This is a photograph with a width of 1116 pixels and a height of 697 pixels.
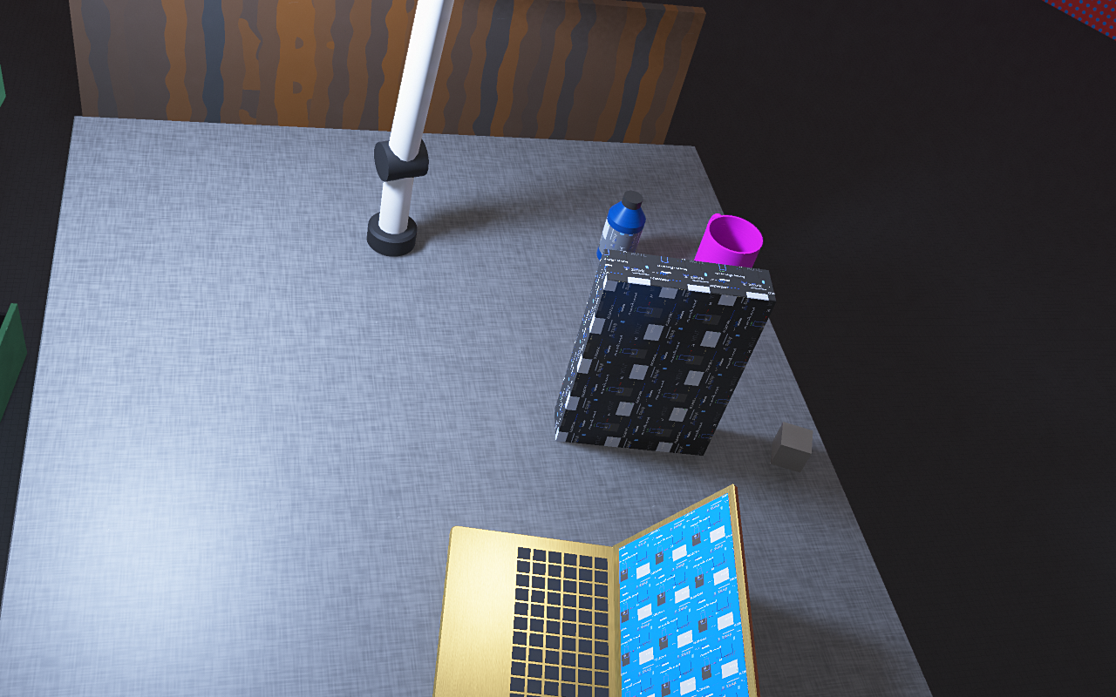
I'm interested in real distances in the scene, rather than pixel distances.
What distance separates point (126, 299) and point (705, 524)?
0.831 metres

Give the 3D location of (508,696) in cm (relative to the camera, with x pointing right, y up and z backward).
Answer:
(-5.4, -37.9, -123.3)

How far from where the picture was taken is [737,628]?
1.183 meters

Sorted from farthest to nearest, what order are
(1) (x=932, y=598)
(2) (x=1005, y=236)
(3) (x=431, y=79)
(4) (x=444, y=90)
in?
(2) (x=1005, y=236)
(1) (x=932, y=598)
(4) (x=444, y=90)
(3) (x=431, y=79)

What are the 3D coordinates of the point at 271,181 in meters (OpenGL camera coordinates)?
(-0.444, 0.259, -1.753)

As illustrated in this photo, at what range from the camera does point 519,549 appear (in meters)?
1.365

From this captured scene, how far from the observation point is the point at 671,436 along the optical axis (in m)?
1.509

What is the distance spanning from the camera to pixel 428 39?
4.614 feet

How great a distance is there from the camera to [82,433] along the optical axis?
1.369 m

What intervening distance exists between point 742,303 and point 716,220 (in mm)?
442

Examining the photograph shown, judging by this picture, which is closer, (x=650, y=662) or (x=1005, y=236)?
(x=650, y=662)

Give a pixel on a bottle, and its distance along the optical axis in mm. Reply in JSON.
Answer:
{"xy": [623, 225], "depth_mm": 1714}

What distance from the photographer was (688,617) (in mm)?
1242

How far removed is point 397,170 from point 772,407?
2.075ft

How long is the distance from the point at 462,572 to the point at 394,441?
216 mm

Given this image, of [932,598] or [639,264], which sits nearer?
[639,264]

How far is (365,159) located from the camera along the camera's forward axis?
1.836m

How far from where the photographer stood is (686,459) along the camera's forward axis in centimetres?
153.4
